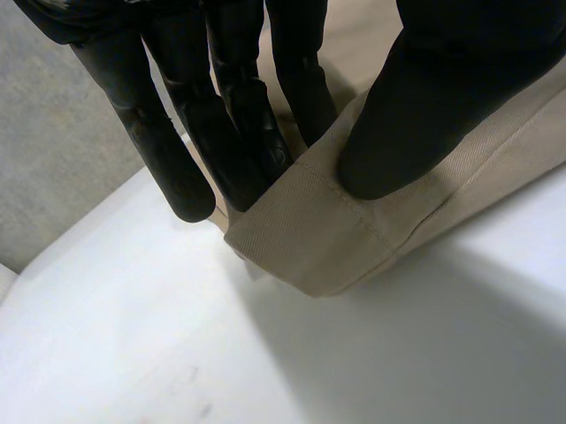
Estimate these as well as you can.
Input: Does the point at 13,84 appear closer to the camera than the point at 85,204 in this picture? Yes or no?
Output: Yes
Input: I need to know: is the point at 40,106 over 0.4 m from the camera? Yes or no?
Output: Yes
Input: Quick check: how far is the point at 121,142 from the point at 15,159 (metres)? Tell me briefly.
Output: Looks like 0.172 m.
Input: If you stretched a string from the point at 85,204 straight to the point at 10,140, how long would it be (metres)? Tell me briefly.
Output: ~0.154 m
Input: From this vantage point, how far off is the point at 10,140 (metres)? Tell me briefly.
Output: Roughly 0.579 m from the viewpoint.
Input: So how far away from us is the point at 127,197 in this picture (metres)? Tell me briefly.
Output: Somewhere near 0.583 m.
